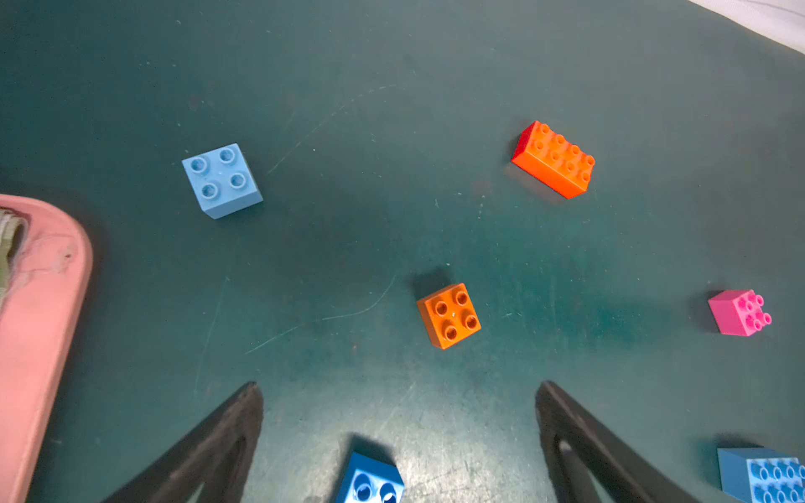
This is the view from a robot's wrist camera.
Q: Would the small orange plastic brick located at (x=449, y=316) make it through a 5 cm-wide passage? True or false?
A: True
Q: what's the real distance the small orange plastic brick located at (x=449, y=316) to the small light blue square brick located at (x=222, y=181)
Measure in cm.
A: 16.2 cm
